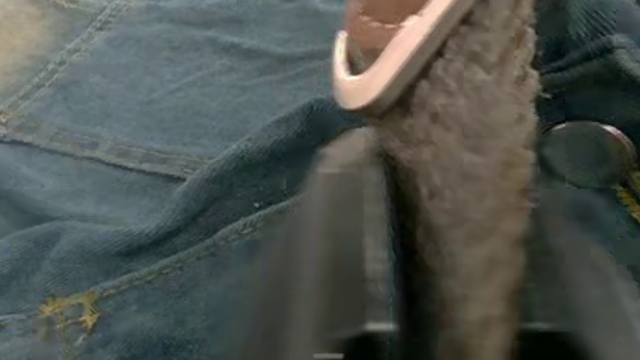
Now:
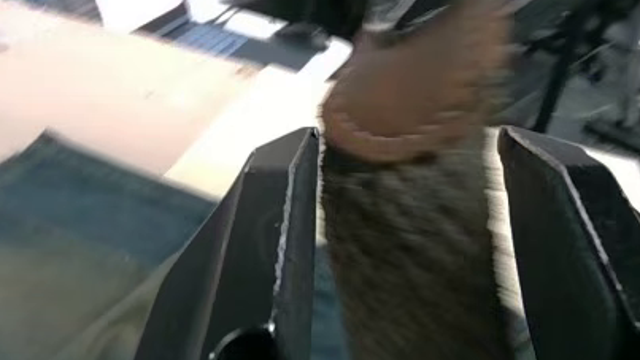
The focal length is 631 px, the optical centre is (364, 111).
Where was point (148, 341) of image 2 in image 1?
on the gripper
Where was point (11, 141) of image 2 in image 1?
out of view
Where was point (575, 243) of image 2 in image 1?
on the gripper
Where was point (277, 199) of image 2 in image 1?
on the gripper
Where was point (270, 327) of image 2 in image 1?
on the gripper
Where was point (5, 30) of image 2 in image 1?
out of view
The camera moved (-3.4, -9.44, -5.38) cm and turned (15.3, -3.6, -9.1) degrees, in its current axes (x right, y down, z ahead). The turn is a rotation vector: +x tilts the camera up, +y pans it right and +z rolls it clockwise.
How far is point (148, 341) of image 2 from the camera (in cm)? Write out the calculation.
Same point in image 1: it moves with the camera, so can't triangulate
Estimated depth ≈ 6.2 cm
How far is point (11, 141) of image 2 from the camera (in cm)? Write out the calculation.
Same point in image 1: out of view, so can't triangulate
Estimated depth ≈ 44.4 cm
